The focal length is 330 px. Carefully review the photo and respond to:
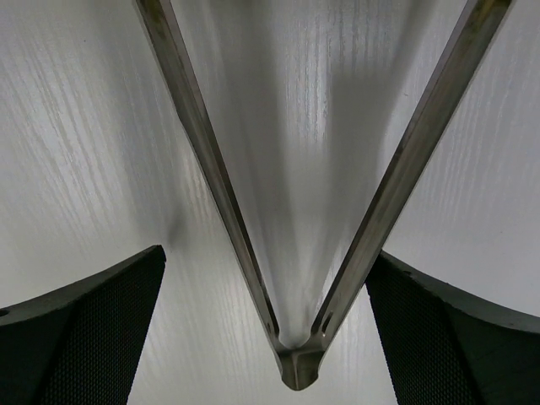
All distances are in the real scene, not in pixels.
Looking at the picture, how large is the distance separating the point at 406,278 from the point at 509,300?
0.118 m

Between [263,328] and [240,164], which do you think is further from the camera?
[263,328]

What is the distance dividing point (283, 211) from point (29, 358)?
3.97 inches

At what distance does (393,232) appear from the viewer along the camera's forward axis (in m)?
0.152

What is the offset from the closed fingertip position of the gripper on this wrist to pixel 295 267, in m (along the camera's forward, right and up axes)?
(0.014, 0.016, -0.011)

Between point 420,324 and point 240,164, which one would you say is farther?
point 240,164

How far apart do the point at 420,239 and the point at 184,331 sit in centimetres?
13.5

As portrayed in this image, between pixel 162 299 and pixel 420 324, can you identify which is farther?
pixel 162 299

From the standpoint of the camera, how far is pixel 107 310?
0.317ft

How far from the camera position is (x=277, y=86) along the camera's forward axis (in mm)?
119

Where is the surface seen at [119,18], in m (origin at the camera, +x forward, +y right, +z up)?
(0.107, -0.049, 0.061)

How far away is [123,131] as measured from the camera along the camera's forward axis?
12.6 centimetres

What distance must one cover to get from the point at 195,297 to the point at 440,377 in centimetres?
12.1

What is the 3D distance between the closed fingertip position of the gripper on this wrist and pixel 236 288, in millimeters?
33

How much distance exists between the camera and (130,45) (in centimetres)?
11.1

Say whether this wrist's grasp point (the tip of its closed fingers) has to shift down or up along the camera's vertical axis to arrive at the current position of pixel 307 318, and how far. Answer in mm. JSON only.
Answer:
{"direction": "down", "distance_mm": 42}

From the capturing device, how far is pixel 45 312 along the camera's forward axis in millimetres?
73

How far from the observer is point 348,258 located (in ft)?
0.509

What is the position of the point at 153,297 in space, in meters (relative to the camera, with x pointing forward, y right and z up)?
(0.136, -0.048, -0.038)

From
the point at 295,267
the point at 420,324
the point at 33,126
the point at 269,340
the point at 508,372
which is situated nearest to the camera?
the point at 508,372

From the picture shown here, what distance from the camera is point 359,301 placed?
17.6cm

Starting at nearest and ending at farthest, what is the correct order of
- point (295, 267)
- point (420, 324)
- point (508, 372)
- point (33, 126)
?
point (508, 372)
point (420, 324)
point (33, 126)
point (295, 267)

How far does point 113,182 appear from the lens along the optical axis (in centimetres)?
13.7

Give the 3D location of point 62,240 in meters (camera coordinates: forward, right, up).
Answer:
(0.152, -0.096, -0.016)

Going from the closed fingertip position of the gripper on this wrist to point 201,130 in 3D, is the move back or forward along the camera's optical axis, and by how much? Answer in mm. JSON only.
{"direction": "back", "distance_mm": 23}

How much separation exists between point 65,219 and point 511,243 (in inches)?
8.22

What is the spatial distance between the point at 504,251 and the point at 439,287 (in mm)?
91
